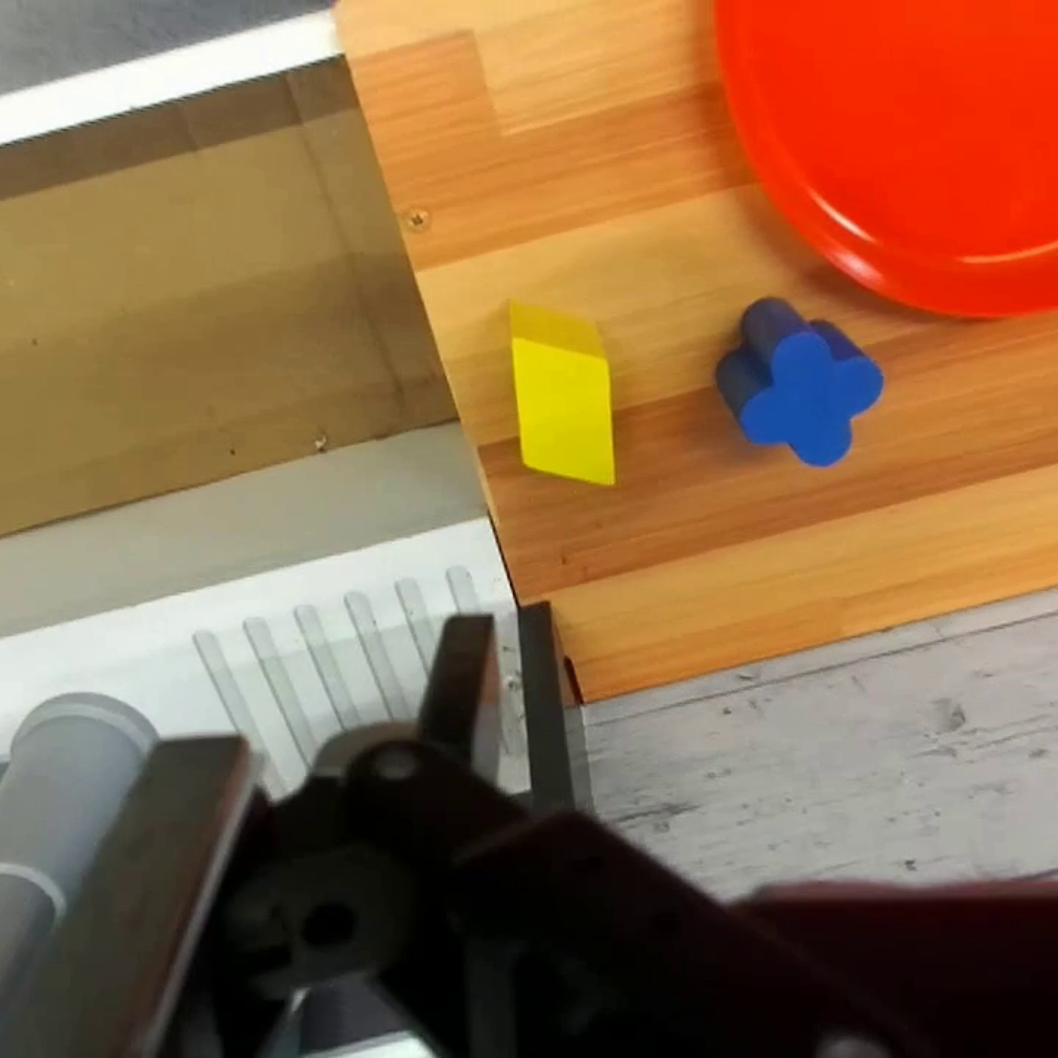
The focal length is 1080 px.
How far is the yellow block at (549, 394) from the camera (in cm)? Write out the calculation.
Real size ≈ 2.7 cm
Edges: (515, 397), (610, 390)
Size in pixels = √((610 - 515)² + (397 - 390)²) = 95 px
Depth = focal length × real size / size in pixels = 1080 × 2.7 / 95 = 30.7 cm
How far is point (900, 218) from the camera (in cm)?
32.8
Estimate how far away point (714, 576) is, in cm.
38.2
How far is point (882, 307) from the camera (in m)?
0.343
